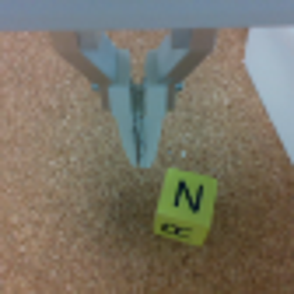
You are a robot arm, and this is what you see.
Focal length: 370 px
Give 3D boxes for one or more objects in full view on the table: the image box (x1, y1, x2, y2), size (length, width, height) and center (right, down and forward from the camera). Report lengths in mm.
1. yellow letter cube: [154, 168, 217, 245]; [36, 35, 34]; [25, 41, 246] mm

